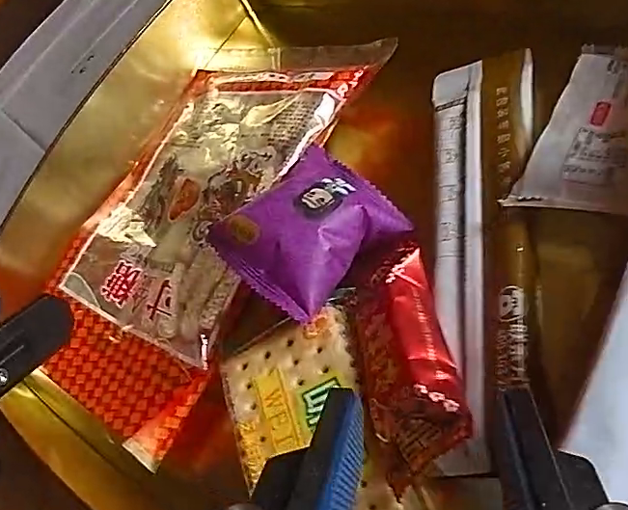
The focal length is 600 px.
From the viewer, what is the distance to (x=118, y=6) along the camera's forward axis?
19.36 inches

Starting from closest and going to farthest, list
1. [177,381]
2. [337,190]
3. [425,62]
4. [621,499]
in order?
[621,499] < [337,190] < [177,381] < [425,62]

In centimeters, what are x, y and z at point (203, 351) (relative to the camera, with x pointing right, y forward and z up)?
(-4.4, 22.8, -3.7)

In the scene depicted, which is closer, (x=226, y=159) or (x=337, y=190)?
(x=337, y=190)

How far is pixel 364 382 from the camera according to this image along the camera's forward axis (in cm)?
17.9

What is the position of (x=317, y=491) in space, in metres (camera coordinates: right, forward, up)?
(0.000, 0.086, -0.036)

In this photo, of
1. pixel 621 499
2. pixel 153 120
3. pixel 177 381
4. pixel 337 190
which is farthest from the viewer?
pixel 153 120

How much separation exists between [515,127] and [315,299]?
0.10 meters

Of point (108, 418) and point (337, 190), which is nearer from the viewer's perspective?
point (337, 190)

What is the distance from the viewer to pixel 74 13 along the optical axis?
1.759 ft

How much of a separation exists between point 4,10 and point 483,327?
84.2cm

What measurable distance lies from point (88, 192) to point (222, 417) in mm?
161

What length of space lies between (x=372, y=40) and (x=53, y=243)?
0.20 m

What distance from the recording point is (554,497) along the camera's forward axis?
77mm

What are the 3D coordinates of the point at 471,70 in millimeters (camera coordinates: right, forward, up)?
(67, 246, 82)

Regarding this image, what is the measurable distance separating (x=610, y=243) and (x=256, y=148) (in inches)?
6.24

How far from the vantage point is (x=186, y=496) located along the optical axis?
0.22m

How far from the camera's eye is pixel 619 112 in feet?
0.60

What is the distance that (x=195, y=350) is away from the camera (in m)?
0.23

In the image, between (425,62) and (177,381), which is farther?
(425,62)

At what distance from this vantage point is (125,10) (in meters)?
0.48

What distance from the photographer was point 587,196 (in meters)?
0.17

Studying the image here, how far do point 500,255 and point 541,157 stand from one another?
0.122 ft
